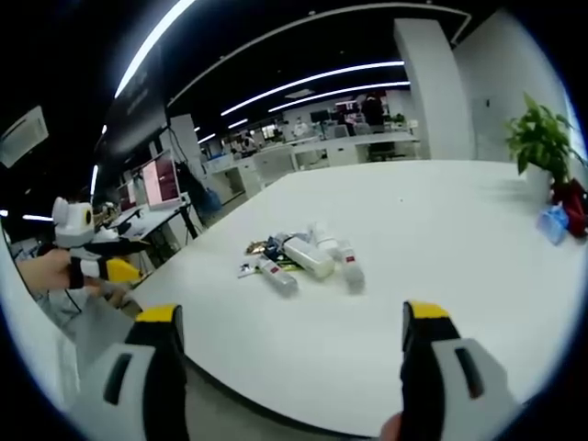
The point at 127,198 has a depth from the camera of 1.18 m.
Looking at the point at 442,158 and the point at 399,145, the one further back is the point at 399,145.
Taking depth into account, the point at 442,158 and the point at 366,106 are 2.31 m apart.
